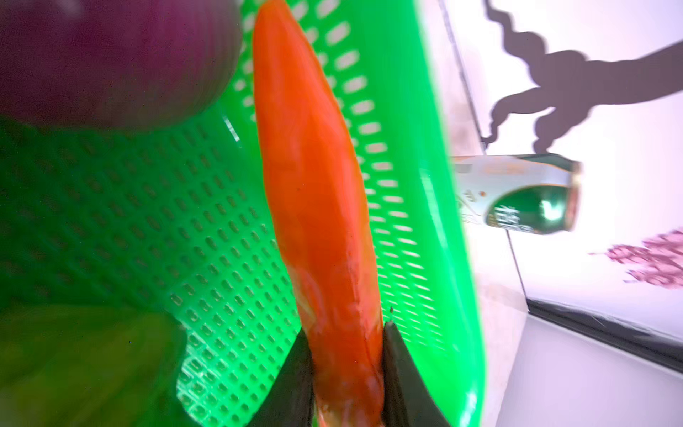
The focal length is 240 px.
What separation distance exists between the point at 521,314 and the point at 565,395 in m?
0.19

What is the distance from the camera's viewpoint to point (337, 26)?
0.258 feet

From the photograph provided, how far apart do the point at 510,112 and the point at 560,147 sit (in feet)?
0.28

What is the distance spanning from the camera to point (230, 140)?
0.13 meters

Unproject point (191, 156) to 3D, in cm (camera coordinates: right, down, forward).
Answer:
(-7.5, -2.1, 11.6)

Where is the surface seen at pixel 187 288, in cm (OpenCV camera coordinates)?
(-8.0, 4.0, 12.1)

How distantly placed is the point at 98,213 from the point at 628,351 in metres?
0.92

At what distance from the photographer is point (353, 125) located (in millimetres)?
97

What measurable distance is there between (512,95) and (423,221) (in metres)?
0.31

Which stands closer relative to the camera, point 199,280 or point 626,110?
point 199,280

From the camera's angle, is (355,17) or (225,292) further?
(225,292)

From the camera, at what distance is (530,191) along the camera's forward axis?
18.9cm

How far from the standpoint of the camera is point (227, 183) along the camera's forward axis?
12.8 cm

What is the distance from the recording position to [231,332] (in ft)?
0.45

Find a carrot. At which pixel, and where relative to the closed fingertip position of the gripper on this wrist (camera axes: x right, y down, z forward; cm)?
(314, 185), offset (-0.7, -5.5, -3.5)

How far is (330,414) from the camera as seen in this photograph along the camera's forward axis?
7.3cm

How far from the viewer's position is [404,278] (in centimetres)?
13.6

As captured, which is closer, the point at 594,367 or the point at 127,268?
the point at 127,268
